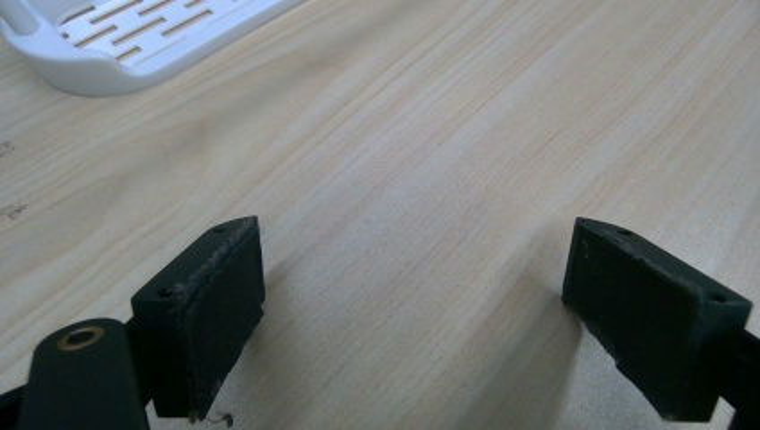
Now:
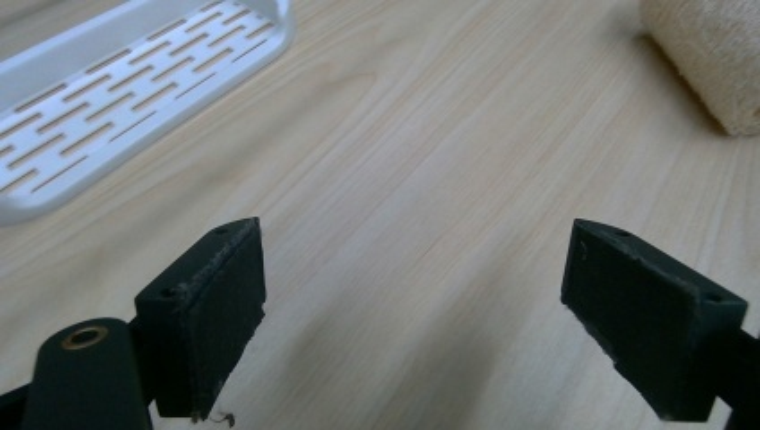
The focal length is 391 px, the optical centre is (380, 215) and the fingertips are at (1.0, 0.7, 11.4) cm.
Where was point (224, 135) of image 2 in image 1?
[324, 26]
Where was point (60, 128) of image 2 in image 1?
[160, 12]
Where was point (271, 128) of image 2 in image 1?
[373, 22]
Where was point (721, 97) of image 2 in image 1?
out of view
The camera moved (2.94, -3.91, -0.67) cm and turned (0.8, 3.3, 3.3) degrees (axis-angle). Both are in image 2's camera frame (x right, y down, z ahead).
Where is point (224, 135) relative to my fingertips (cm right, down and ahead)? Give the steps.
Match in image 1: (324, 26)
Lens distortion: small
Without the rotation = (324, 26) rotated by (-0.8, -3.3, -3.3) degrees = (291, 35)
Shift in y = 35 − 135 = -100 px
Pixels from centre = 35 − 215 = -180 px
Depth = (focal length × move down − pixels from centre × move ahead) / shift = (391 × (-3.91) − (-180) × (-0.67)) / (-100) = (-1528.81 − 120.6) / (-100) = -1649.41 / (-100) = 16.5 cm
Right of the camera = (x − centre x) × depth / focal length = (224 − 380) × 16.5 / 391 = -6.6 cm
Down from the camera = (y − centre y) × depth / focal length = (135 − 215) × 16.5 / 391 = -3.4 cm
Offset = (right, down, depth) − fingertips = (-6.6, -3.4, 16.5) − (1.0, 0.7, 11.4) = (-7.6, -4.1, 5.1) cm
Would closing now pinch that exact spot? no
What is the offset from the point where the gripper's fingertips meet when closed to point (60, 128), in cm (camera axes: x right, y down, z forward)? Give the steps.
Match in image 1: (160, 12)
Lens distortion: small
Without the rotation = (160, 12) rotated by (-0.8, -3.3, -3.3) degrees = (119, 26)
Shift in y = 26 − 128 = -102 px
Pixels from centre = 26 − 215 = -189 px
Depth = (focal length × move down − pixels from centre × move ahead) / shift = (391 × (-3.91) − (-189) × (-0.67)) / (-102) = (-1528.81 − 126.63) / (-102) = -1655.44 / (-102) = 16.2 cm
Right of the camera ≈ -13.4 cm
Down from the camera ≈ -3.7 cm
Offset = (right, down, depth) − fingertips = (-13.4, -3.7, 16.2) − (1.0, 0.7, 11.4) = (-14.4, -4.4, 4.8) cm
Would closing now pinch that exact spot? no
